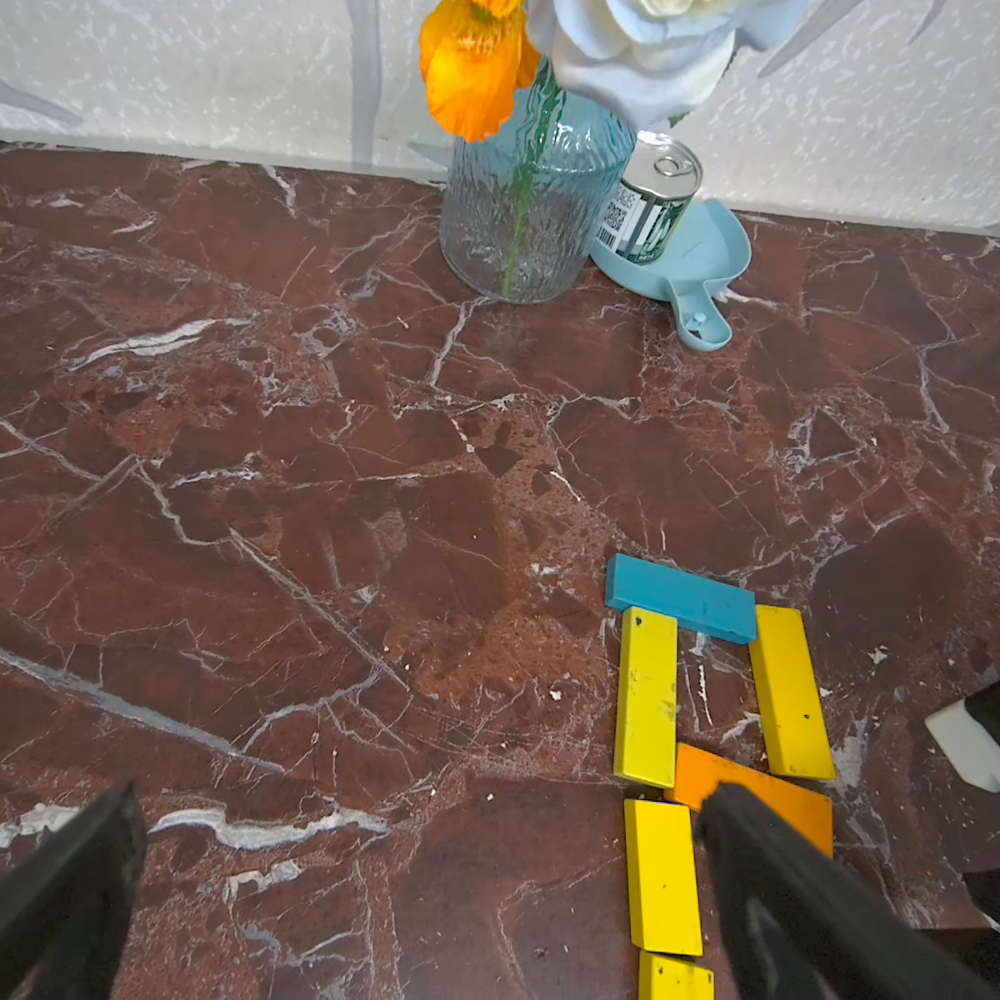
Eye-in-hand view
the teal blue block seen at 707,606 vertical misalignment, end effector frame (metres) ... down 0.124
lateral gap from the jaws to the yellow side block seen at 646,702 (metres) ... right 0.126
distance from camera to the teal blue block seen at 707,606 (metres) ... 0.345
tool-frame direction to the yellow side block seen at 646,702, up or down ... down
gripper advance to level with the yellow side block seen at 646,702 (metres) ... 0.170
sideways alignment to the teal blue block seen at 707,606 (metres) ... right 0.175
